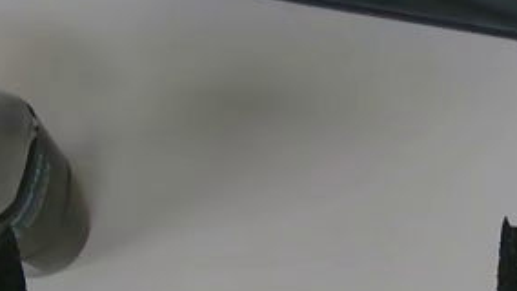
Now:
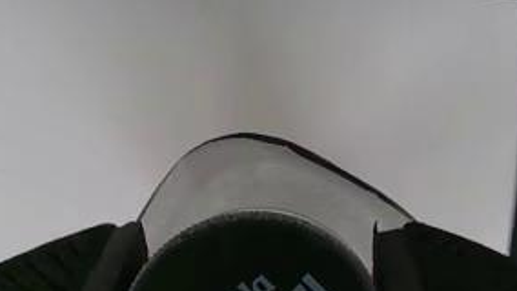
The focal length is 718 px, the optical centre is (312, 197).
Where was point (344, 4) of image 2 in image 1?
[431, 42]
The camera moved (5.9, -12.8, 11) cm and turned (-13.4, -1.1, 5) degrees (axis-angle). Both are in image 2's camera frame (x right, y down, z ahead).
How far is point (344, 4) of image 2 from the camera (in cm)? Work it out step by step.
Same point in image 1: (431, 42)
Lens distortion: small
Without the rotation = (431, 42) rotated by (13.4, 1.1, -5) degrees = (433, -159)
Parallax in y = -159 - 4 = -163 px
Pixels from centre = -159 - 197 = -356 px
Depth = (focal length * move down - pixels from centre * move ahead) / parallax = (718 * (-12.8) - (-356) * 11) / (-163) = (-9190.4 - (-3916)) / (-163) = -5274.4 / (-163) = 32.4 cm
